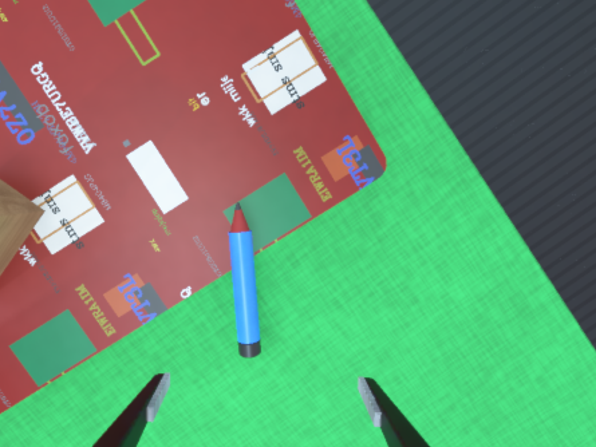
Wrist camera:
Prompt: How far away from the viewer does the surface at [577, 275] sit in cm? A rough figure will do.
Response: around 117 centimetres

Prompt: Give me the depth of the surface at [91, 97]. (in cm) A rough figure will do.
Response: around 23 centimetres

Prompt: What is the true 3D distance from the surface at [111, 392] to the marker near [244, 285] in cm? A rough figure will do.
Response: around 12 centimetres

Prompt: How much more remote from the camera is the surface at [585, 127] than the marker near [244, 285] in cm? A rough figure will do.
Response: around 90 centimetres

